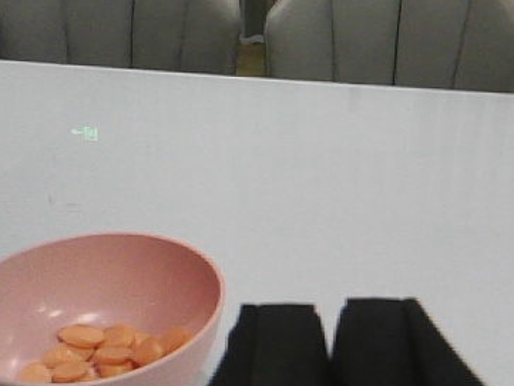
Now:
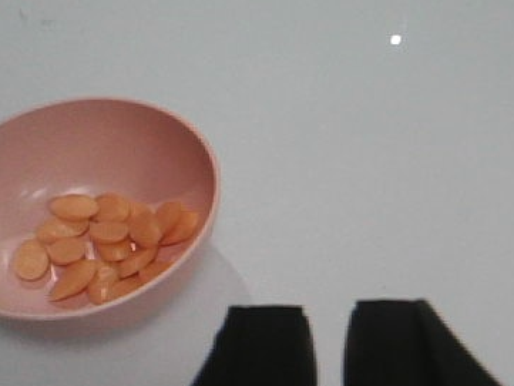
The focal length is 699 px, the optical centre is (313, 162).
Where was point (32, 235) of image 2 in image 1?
[38, 357]
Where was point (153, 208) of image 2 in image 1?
[156, 335]
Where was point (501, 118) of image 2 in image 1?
[485, 283]
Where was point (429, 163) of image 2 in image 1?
hidden
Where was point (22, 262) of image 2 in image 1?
[26, 376]
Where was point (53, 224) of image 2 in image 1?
[60, 350]
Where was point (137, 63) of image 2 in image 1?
hidden
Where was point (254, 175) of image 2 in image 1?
hidden
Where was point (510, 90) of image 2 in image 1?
[492, 263]
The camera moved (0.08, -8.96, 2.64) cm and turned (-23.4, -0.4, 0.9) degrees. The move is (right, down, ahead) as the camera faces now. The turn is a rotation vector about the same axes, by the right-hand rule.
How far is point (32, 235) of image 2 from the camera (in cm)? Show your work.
In image 1: (38, 357)
Lens distortion: small
Corrected for the turn = (38, 357) rotated by (23.4, 0.4, -0.9) degrees = (52, 70)
Disparity in y = 70 − 235 = -165 px
Pixels from centre = 70 − 162 = -92 px
Depth = (focal length × move down − pixels from centre × move ahead) / disparity = (699 × (-8.96) − (-92) × 2.64) / (-165) = (-6263.04 − (-242.88)) / (-165) = -6020.16 / (-165) = 36.5 cm
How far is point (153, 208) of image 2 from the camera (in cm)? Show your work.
In image 1: (156, 335)
Lens distortion: small
Corrected for the turn = (156, 335) rotated by (23.4, 0.4, -0.9) degrees = (164, 47)
Disparity in y = 47 − 208 = -161 px
Pixels from centre = 47 − 162 = -115 px
Depth = (focal length × move down − pixels from centre × move ahead) / disparity = (699 × (-8.96) − (-115) × 2.64) / (-161) = (-6263.04 − (-303.6)) / (-161) = -5959.44 / (-161) = 37.0 cm
